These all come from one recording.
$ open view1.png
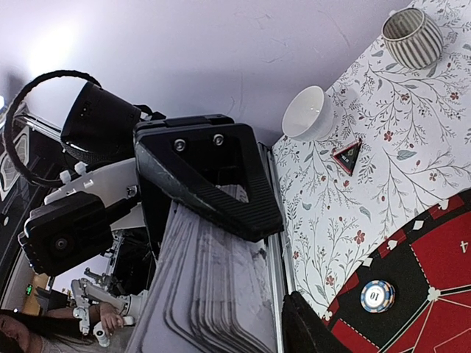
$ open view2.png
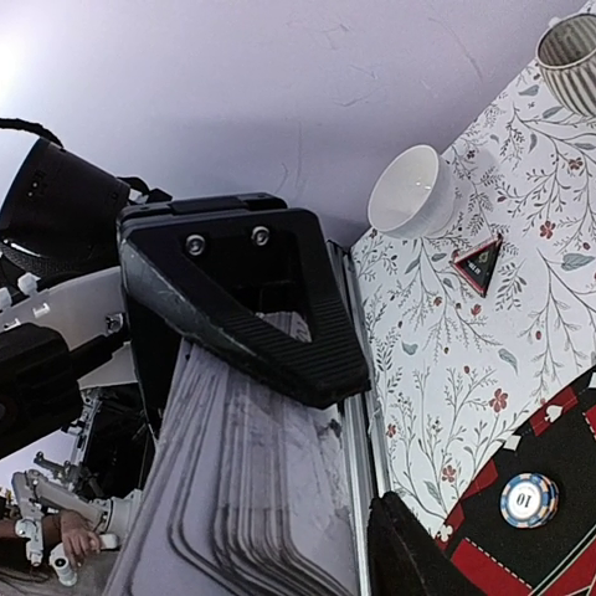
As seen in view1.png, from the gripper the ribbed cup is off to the right.
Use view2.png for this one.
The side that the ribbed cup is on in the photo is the right.
